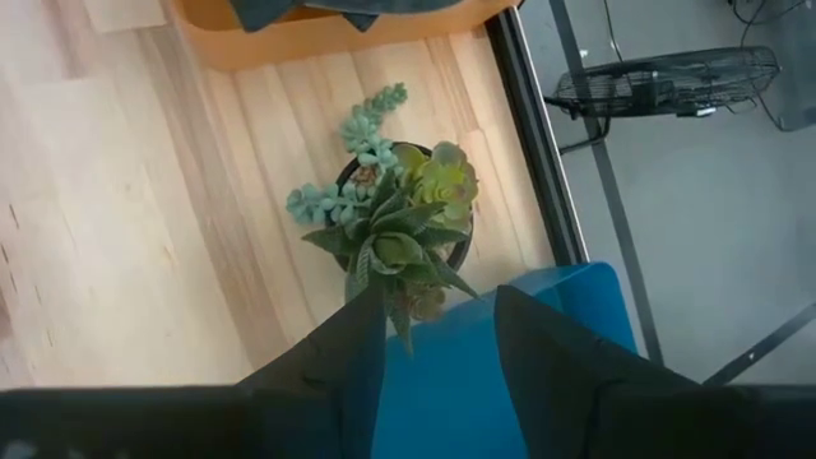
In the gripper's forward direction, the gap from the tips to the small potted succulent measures one hundred seventeen millimetres.
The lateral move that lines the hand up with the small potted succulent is eighteen millimetres to the left.
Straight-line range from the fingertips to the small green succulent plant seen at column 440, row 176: one hundred fifty-three millimetres.
